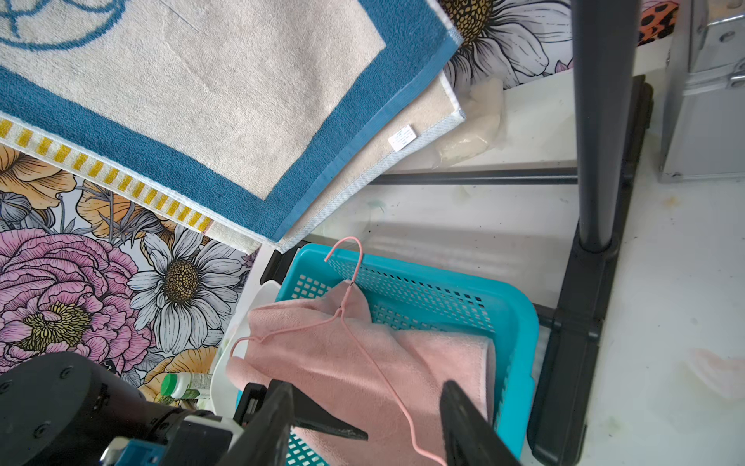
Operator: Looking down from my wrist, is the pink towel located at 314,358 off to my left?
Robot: yes
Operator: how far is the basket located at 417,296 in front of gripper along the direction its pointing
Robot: approximately 8.3 in
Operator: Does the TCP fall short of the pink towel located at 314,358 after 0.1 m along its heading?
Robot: yes
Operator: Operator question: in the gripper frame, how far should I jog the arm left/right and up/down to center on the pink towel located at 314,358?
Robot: left by 2.9 in, down by 8.0 in
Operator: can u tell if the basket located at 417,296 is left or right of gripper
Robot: right
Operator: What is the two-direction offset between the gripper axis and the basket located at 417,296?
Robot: right by 2.5 in, down by 4.7 in
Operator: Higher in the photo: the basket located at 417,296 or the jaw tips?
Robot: the basket located at 417,296
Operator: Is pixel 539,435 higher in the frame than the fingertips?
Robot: no
